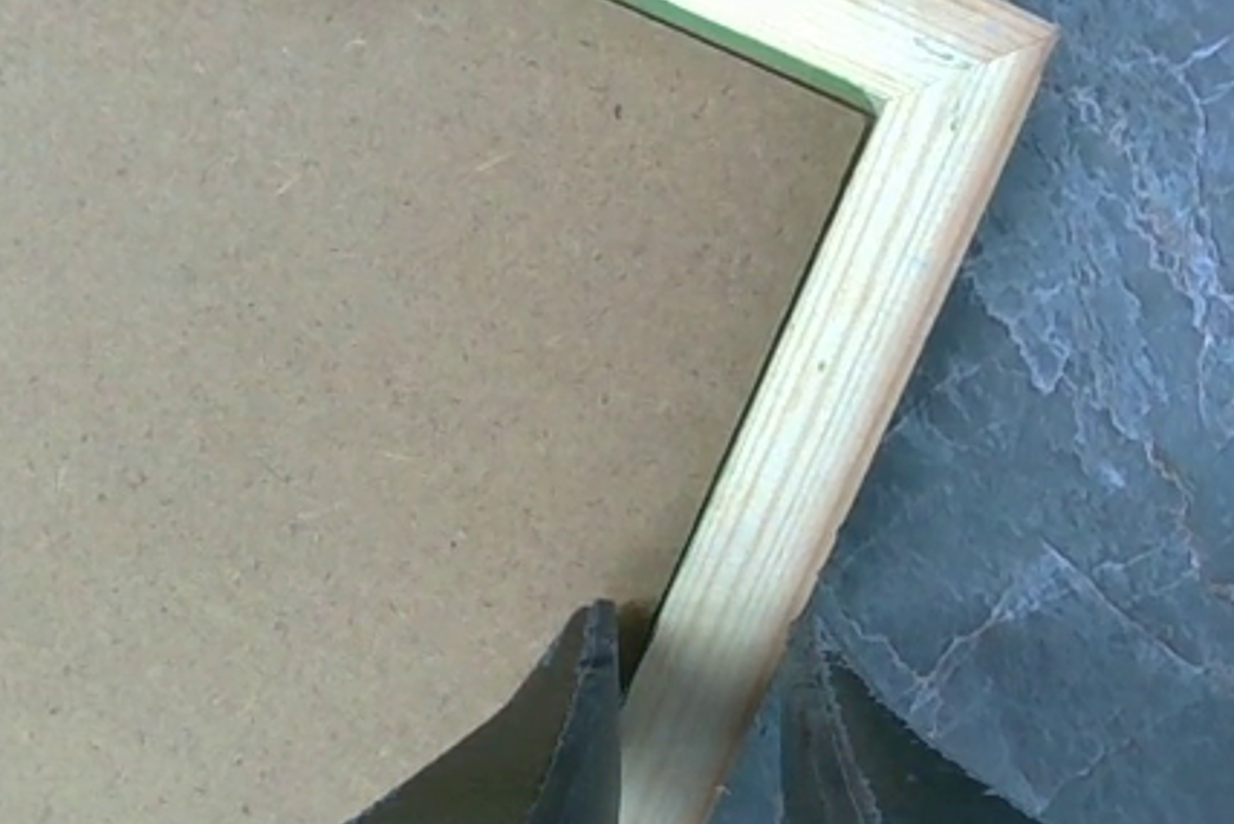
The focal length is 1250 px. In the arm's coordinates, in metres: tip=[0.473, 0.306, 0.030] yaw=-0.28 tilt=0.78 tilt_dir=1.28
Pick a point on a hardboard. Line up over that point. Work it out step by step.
Hardboard: pixel (157, 270)
Going straight down, the gripper lands at: (705, 630)
Gap right in the image ≈ -0.068 m
Gap up in the image ≈ 0.043 m
Image right, in the arm's axes = (cos(yaw), sin(yaw)) = (cos(-0.28), sin(-0.28)) = (0.961, -0.276)
Image up, in the arm's axes = (-sin(yaw), cos(yaw)) = (0.276, 0.961)
Move = gap right * image right + gap up * image up = -0.068 * (0.961, -0.276) + 0.043 * (0.276, 0.961) = (-0.053, 0.060) m
Goal = tip + move = (0.473, 0.306) + (-0.053, 0.060) = (0.420, 0.366) m
Length of the move = sqrt((-0.053)^2 + 0.060^2) = 0.080 m
Lined up already (within 0.02 m)? 0.080 >= 0.02, so no
